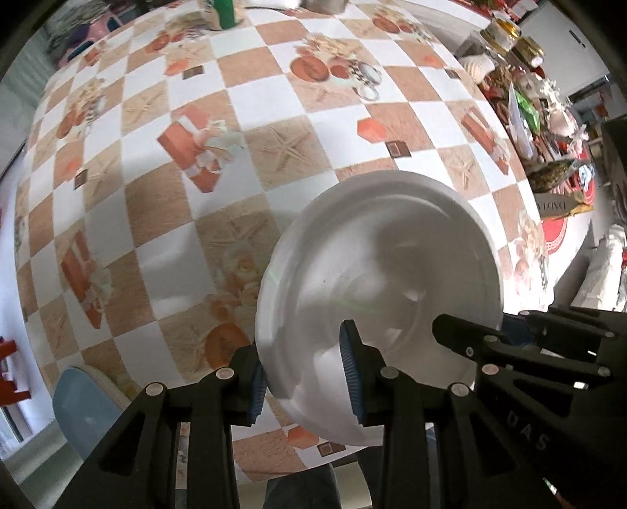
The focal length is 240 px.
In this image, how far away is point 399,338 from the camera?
0.501ft

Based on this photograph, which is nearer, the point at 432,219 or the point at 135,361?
the point at 432,219

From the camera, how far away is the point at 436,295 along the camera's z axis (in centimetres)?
14.8

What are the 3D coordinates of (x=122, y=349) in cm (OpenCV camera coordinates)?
(-18.6, 8.3, 17.6)

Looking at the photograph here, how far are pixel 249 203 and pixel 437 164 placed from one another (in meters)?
0.20

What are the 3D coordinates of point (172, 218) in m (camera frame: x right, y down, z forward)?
(-0.122, -0.043, 0.188)

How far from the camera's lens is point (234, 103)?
0.643ft

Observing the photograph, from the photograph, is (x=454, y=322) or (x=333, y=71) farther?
(x=333, y=71)

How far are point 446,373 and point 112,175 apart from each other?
0.34 m

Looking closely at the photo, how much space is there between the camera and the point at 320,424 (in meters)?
0.10

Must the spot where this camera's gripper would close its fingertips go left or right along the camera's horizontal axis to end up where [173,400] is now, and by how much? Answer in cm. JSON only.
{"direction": "left", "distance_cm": 4.8}

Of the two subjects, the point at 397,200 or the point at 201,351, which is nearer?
the point at 397,200

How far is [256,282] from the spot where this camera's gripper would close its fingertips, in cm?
8.1

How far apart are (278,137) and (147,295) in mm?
189

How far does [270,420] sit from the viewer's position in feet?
0.63

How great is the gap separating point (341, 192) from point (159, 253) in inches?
6.73

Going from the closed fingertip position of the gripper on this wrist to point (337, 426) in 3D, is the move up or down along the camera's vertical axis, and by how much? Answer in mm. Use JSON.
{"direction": "down", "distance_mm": 47}

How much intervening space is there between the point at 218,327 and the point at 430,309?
0.17m

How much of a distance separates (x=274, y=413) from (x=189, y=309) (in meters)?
0.12

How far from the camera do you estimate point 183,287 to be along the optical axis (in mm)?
188

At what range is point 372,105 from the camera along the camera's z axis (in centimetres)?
21.6

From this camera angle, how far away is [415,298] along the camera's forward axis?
15.3 cm

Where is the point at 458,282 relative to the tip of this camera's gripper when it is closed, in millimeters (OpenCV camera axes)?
(98, -24, 6)

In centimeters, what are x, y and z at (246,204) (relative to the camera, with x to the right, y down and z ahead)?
(-5.4, -5.3, 19.7)

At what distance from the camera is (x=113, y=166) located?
0.583ft
